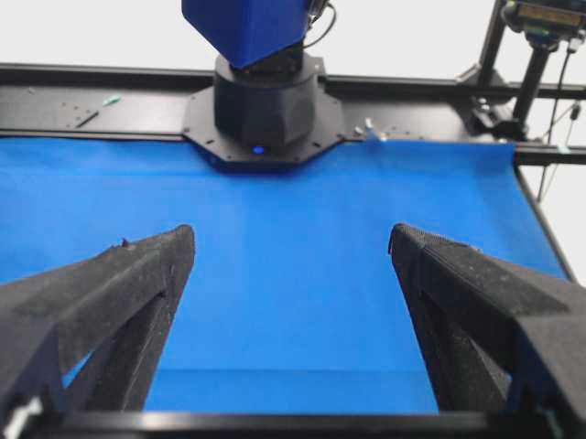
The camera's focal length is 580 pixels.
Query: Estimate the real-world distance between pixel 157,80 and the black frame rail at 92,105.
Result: 10.4 centimetres
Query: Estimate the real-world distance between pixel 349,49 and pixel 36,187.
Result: 57.8 centimetres
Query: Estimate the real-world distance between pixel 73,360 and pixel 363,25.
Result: 97.6 centimetres
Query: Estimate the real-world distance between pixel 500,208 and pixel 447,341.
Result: 57.1 centimetres
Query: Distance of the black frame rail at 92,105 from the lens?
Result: 79.7 centimetres
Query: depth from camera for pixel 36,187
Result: 65.1 centimetres
